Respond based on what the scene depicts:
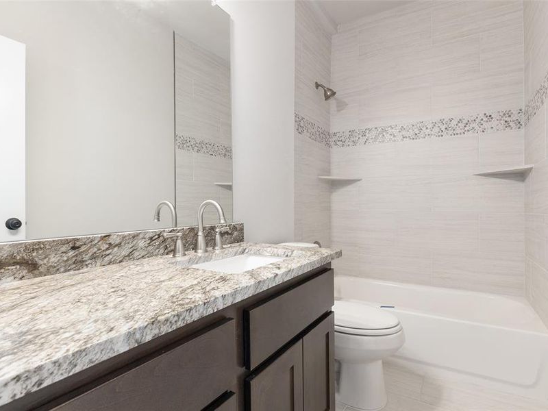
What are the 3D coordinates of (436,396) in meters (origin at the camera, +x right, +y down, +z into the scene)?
(0.90, 1.06, 1.66)

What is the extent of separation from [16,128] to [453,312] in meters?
2.66

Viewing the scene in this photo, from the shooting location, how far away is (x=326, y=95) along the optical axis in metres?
2.52

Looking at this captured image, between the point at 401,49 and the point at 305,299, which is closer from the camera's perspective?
the point at 305,299

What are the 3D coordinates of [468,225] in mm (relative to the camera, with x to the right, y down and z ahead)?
(1481, 148, 2264)

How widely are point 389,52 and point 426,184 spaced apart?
116 cm

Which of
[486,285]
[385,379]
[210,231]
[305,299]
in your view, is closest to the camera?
[305,299]

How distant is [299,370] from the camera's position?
1.01 m

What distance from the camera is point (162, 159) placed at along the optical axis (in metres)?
1.30

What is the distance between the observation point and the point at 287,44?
2.15m

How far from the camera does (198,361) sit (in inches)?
25.4

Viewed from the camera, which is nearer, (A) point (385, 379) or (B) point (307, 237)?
(A) point (385, 379)

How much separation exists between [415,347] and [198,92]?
1.98m

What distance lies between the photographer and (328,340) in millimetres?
1229

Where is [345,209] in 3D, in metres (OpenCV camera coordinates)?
(0.65, 0.04, 2.75)

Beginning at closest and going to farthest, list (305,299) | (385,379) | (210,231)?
(305,299) → (210,231) → (385,379)

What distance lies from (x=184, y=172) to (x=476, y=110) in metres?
2.17

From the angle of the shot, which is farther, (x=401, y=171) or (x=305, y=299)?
(x=401, y=171)

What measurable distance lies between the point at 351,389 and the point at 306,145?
5.46ft

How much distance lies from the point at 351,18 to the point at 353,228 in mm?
1844

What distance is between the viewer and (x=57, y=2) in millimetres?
973

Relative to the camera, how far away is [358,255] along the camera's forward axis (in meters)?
2.68

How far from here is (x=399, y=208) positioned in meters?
2.52
